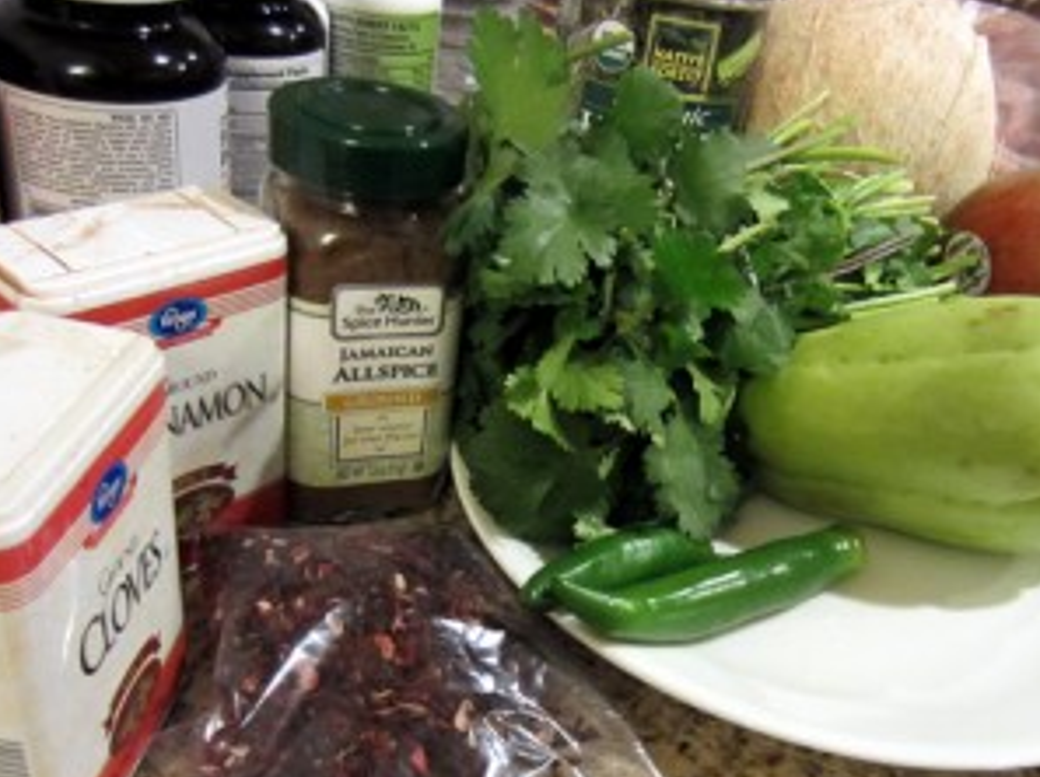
(1) Can the hand, opened 5.7cm, get around the fresh cilantro bunch at (x=646, y=285)? Answer yes or no.
Solution: no
(2) Set the gripper width for the jamaican allspice jar at (x=365, y=292): how wide is it, in cm? Number only.
Solution: 4.5
(3) Give me the depth of the fresh cilantro bunch at (x=646, y=285). Measure in cm. Number only.
Solution: 42.4
